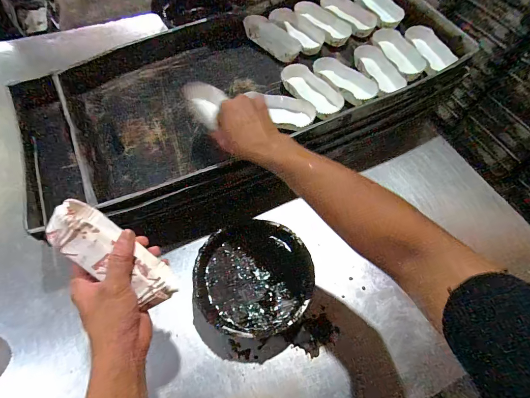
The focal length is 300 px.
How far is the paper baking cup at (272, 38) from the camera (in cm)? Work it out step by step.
Edges: (244, 18), (297, 57)
True size: about 15.0 cm
Apparent size = sqrt((297 - 244)^2 + (57 - 18)^2) = 66 px
Distance from the camera = focal length * true size / apparent size = 300 * 15.0 / 66 = 68.2 cm
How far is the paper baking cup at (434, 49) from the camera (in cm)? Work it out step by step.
Edges: (415, 25), (445, 68)
True size: about 11.9 cm
Apparent size = sqrt((445 - 415)^2 + (68 - 25)^2) = 52 px
Distance from the camera = focal length * true size / apparent size = 300 * 11.9 / 52 = 68.7 cm
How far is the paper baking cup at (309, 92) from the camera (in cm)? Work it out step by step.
Edges: (283, 68), (337, 112)
True size: about 14.2 cm
Apparent size = sqrt((337 - 283)^2 + (112 - 68)^2) = 70 px
Distance from the camera = focal length * true size / apparent size = 300 * 14.2 / 70 = 60.9 cm
